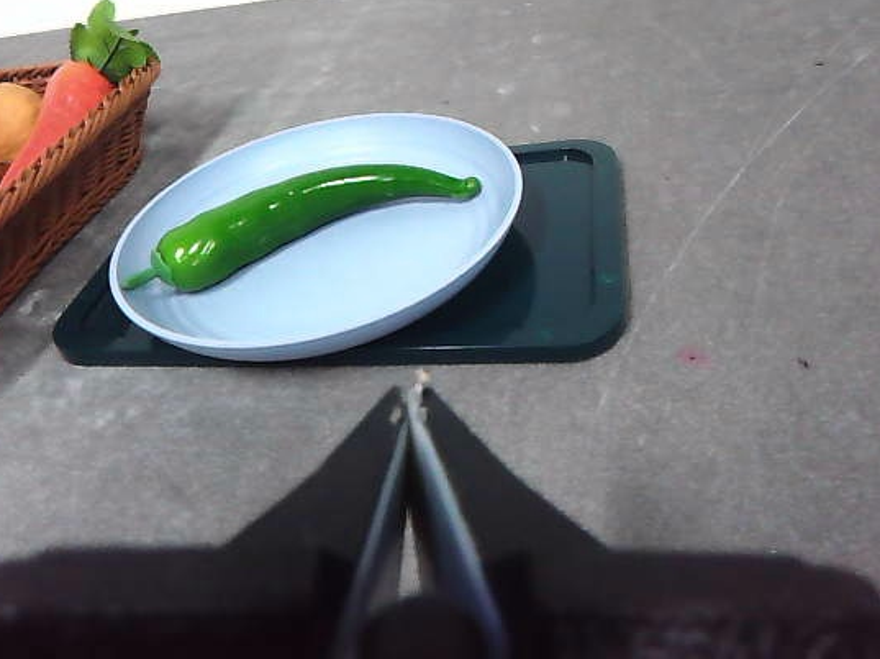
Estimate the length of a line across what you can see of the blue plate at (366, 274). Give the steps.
Actual size ≈ 18.9 cm
Edges: (118, 305), (519, 171)
Size in the image = √((519 − 118)² + (305 − 171)²) = 423 px
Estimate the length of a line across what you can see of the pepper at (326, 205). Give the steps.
Actual size ≈ 14.5 cm
Edges: (149, 266), (432, 170)
Size in the image = √((432 − 149)² + (266 − 170)²) = 299 px
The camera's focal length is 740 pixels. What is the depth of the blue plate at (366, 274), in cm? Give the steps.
Depth = focal length × actual size ÷ size in the image = 740 × 18.9 ÷ 423 = 33.1 cm
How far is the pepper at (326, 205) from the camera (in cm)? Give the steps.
Depth = focal length × actual size ÷ size in the image = 740 × 14.5 ÷ 299 = 35.9 cm
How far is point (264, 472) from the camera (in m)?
0.27
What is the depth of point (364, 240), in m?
0.37
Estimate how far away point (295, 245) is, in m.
0.37
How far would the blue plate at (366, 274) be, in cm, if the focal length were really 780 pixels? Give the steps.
Depth = focal length × actual size ÷ size in the image = 780 × 18.9 ÷ 423 = 34.9 cm
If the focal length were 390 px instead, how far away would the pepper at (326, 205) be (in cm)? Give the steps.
Depth = focal length × actual size ÷ size in the image = 390 × 14.5 ÷ 299 = 18.9 cm
